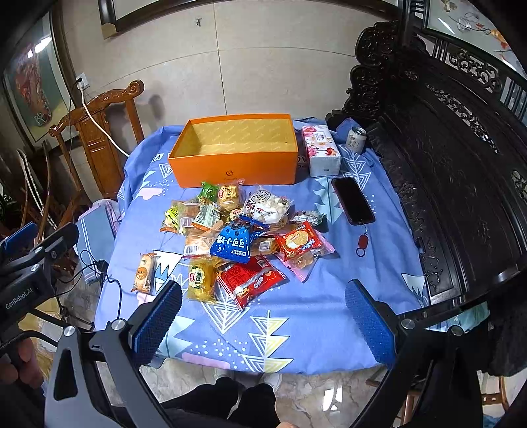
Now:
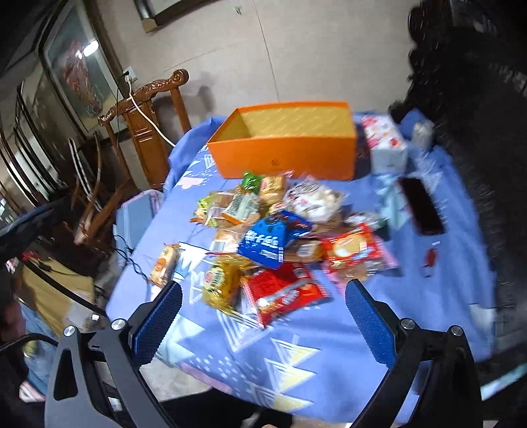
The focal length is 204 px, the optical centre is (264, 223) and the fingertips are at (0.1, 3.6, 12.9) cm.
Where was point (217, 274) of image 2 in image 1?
[198, 273]
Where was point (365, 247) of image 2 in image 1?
[309, 239]
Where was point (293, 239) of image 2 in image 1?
[254, 239]
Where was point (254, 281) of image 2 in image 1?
[227, 274]
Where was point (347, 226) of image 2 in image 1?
[293, 223]
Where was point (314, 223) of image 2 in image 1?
[268, 225]
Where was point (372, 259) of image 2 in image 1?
[315, 247]
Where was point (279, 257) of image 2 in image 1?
[248, 254]
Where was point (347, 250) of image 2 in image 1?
[296, 243]
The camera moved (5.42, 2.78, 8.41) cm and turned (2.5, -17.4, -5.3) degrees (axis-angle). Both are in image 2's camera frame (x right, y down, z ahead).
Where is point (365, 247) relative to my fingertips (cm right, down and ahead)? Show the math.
In image 1: (309, 239)
Lens distortion: too large to triangulate
Estimated depth ≈ 26.6 cm
Right of the camera ≈ 14.6 cm
Down from the camera ≈ 3.4 cm
Offset = (right, down, depth) - fingertips = (14.6, 3.4, 26.6) - (0.1, 3.6, 12.9) = (14.5, -0.2, 13.7) cm
Would the fingertips close on that exact spot? no
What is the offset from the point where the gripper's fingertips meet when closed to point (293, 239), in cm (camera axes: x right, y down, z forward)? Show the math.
In image 1: (254, 239)
Lens distortion: small
With the camera's turn undone = (254, 239) rotated by (-2.5, 17.4, 5.3) degrees = (315, 251)
Shift in x = 315 - 293 = 22 px
Pixels from centre = 315 - 264 = 51 px
Depth = (focal length × move right - pixels from centre × move ahead) / shift = (204 × 5.42 - 51 × 8.41) / 22 = (1105.68 - 428.91) / 22 = 676.77 / 22 = 30.8 cm
Right of the camera = (x - centre x) × depth / focal length = (293 - 264) × 30.8 / 204 = 4.4 cm
Down from the camera = (y - centre y) × depth / focal length = (239 - 223) × 30.8 / 204 = 2.4 cm
Offset = (right, down, depth) - fingertips = (4.4, 2.4, 30.8) - (0.1, 3.6, 12.9) = (4.3, -1.2, 17.9) cm
Would the fingertips close on that exact spot? no
